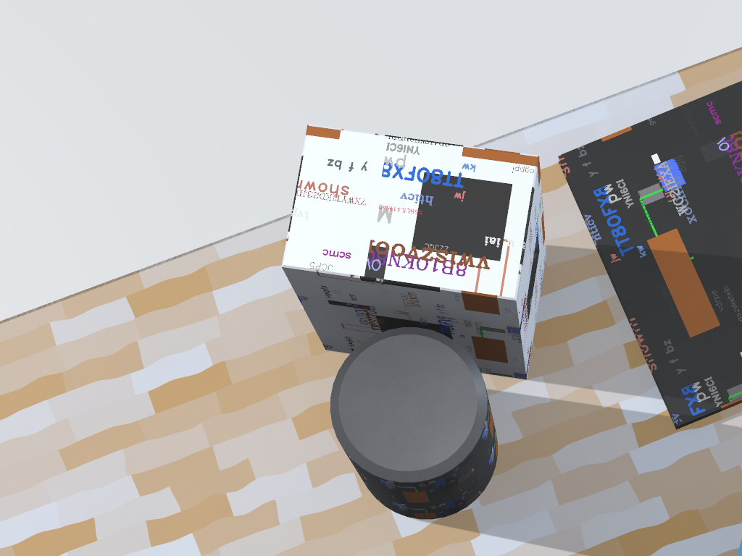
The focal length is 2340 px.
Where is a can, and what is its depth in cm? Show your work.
Location: (416, 422)
Edges: (351, 461), (485, 384)
Span in the image = sqrt((485 - 351)**2 + (461 - 384)**2) = 155 px
Real span ~ 6.4 cm
Depth = focal length * real span / span in the image = 2340 * 6.4 / 155 = 96.6 cm
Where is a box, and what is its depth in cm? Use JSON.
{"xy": [418, 243], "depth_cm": 94.5}
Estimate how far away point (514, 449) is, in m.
1.09
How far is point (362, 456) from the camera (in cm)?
97.1
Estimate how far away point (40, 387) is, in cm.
111.6
